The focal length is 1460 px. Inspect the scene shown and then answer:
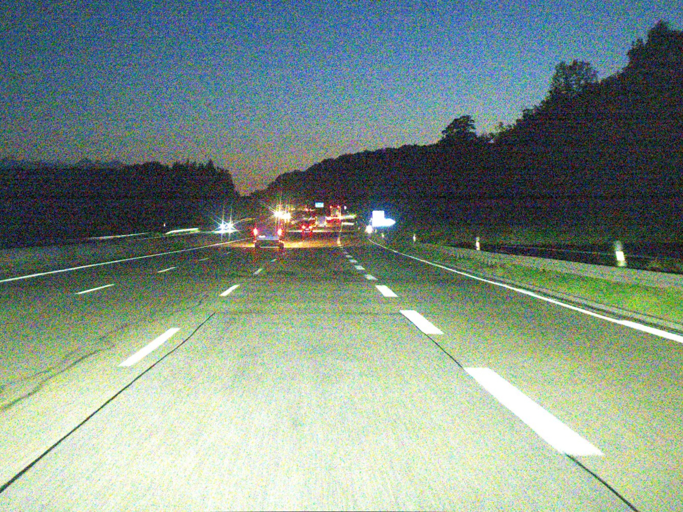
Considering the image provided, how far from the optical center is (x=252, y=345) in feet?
64.4

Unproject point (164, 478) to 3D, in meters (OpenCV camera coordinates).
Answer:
(-1.11, 1.38, 9.12)

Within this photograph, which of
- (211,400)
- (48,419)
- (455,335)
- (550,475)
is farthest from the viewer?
(455,335)

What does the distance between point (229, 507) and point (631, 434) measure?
14.0 ft

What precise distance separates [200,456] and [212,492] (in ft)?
4.12

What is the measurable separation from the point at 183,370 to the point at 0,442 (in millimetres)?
5573

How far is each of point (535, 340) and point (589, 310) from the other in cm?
812

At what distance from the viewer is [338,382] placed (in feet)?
49.5

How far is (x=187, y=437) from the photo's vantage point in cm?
1107

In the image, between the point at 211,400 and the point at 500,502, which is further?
the point at 211,400

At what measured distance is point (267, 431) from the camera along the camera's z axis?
11350 millimetres

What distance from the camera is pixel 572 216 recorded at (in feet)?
237

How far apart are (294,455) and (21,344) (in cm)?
1039

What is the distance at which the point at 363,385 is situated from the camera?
581 inches

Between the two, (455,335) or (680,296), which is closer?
(455,335)

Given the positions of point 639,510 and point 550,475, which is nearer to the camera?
point 639,510

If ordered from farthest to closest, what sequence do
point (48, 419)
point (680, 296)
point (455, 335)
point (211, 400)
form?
point (680, 296), point (455, 335), point (211, 400), point (48, 419)

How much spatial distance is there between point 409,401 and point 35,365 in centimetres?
536

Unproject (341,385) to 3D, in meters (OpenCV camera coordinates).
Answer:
(0.00, 1.30, 14.73)

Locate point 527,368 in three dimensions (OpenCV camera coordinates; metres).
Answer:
(2.15, 1.29, 16.91)

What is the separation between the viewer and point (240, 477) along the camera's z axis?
925cm

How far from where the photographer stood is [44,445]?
34.5ft

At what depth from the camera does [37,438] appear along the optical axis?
10977 millimetres
